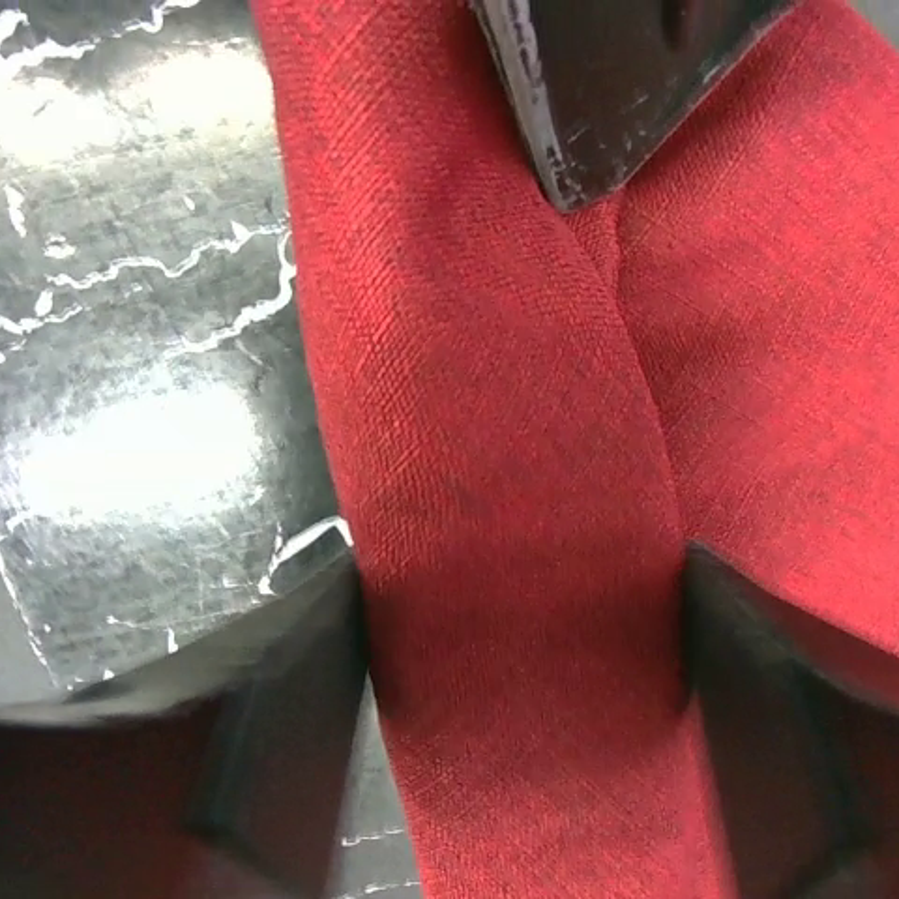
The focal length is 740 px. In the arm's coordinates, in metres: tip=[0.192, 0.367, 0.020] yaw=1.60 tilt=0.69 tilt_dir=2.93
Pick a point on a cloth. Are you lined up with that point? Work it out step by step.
Cloth: at (826, 356)
Spot straight below the gripper: (523, 553)
Error right in the picture ≈ 0.067 m
Error up in the picture ≈ 0.037 m
Picture right, in the arm's axes = (cos(yaw), sin(yaw)) = (cos(1.60), sin(1.60)) = (-0.029, 1.000)
Picture up, in the arm's axes = (-sin(yaw), cos(yaw)) = (-1.000, -0.029)
Move = error right × picture right + error up × picture up = 0.067 × (-0.029, 1.000) + 0.037 × (-1.000, -0.029) = (-0.039, 0.066) m
Goal = tip + move = (0.192, 0.367) + (-0.039, 0.066) = (0.153, 0.433) m
Length of the move = √((-0.039)² + 0.066²) = 0.077 m
Lined up (within 0.02 m)? 0.077 ≥ 0.02, so no
